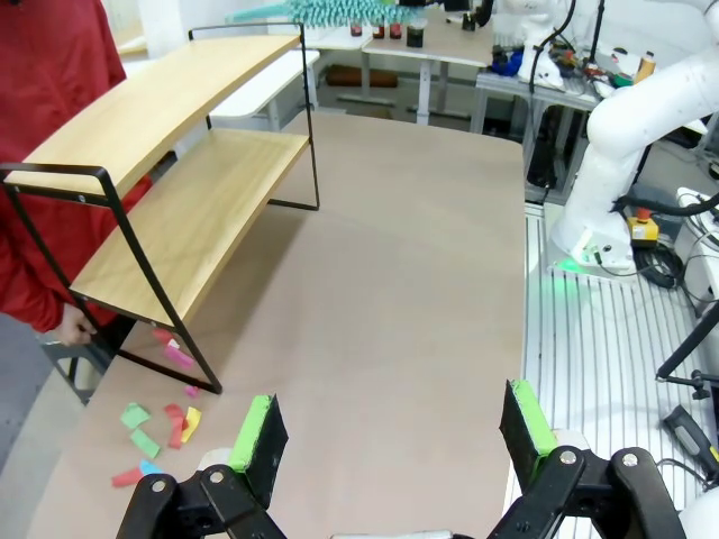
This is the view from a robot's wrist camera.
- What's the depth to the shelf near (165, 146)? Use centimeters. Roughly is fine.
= 32
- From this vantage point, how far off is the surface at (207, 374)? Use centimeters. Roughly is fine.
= 48
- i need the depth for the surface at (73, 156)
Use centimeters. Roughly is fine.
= 31
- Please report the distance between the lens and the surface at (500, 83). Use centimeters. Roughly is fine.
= 168
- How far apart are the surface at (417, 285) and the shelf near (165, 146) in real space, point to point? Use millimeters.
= 439
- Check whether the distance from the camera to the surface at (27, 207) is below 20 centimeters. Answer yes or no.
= No
